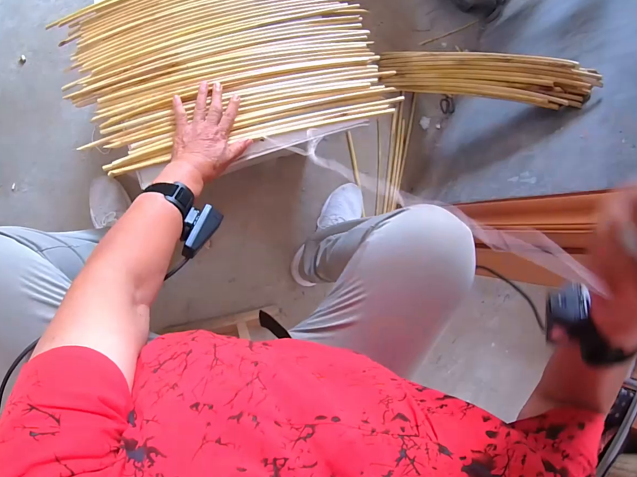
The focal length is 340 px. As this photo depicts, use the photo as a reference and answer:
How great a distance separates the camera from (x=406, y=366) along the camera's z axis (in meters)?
0.392

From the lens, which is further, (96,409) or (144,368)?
(144,368)

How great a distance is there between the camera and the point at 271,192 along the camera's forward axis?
0.741 m

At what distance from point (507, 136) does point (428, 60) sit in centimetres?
25.1

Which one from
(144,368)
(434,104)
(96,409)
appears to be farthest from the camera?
(434,104)

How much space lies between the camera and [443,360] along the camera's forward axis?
1007mm

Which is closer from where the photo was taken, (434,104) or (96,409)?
(96,409)

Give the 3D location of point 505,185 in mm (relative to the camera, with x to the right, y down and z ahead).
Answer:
(365, -94, 569)

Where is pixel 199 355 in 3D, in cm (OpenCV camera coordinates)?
(-8.3, 8.7, 22.4)

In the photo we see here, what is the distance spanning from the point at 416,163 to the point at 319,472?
0.858 metres

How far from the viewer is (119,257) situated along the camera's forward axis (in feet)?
0.871

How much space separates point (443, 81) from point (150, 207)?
0.689m

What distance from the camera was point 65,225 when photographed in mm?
580

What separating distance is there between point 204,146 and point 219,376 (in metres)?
0.335

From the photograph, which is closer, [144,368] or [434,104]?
[144,368]

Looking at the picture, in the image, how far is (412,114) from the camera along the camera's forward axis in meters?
0.899

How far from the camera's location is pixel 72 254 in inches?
14.03

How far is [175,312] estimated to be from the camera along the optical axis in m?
0.696

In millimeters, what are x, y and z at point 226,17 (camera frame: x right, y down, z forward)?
(-144, -390, 482)

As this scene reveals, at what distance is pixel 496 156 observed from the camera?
63.9 cm

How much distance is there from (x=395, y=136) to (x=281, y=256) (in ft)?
1.481

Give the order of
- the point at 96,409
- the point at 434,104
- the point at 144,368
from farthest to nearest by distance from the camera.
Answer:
the point at 434,104, the point at 144,368, the point at 96,409

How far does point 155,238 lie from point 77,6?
0.832m
